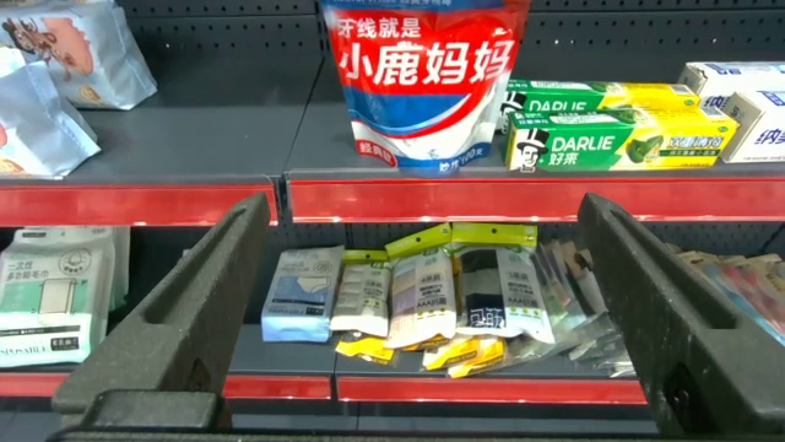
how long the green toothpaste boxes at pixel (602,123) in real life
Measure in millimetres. It's about 199 millimetres long.
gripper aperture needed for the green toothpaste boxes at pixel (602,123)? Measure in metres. Somewhere near 0.053 metres.
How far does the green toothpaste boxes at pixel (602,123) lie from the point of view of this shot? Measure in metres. The green toothpaste boxes at pixel (602,123) sits about 0.338 metres away.
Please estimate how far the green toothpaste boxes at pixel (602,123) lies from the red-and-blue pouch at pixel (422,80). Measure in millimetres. Just about 162 millimetres.
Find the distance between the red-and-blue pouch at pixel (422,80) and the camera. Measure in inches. I'd estimate 11.9 inches.
